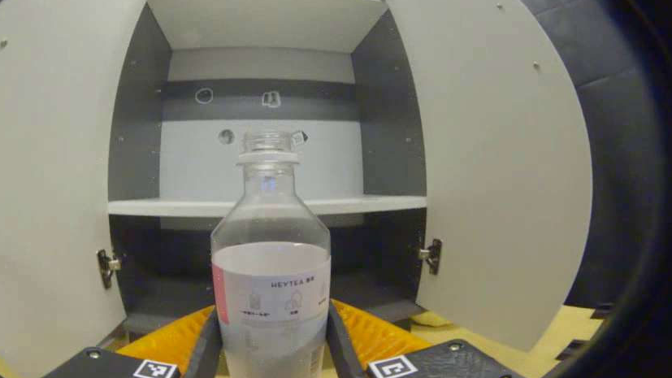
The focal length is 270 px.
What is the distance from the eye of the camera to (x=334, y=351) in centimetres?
10.2

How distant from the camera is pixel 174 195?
1.685ft

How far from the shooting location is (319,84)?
2.083 ft

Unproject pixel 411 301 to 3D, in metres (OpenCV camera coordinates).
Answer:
(0.143, 0.218, 0.402)

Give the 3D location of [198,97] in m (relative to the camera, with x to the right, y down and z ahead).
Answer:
(-0.323, -0.254, 0.530)

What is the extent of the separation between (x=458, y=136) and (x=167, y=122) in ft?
1.977

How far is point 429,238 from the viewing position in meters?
0.385

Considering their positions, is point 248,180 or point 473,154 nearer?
point 248,180

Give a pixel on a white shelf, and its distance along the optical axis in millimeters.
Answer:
[362, 205], 339 millimeters

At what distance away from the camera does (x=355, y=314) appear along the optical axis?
128 millimetres

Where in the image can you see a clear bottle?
(272, 285)

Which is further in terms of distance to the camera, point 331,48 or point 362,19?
point 331,48

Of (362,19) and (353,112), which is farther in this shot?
(353,112)

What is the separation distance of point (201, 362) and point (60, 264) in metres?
0.219

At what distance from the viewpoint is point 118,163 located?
29.2 centimetres

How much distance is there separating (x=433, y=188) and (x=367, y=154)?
27.5cm

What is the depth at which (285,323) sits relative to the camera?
0.095 m

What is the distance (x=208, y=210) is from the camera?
27.9 centimetres

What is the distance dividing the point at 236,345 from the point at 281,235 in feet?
0.224
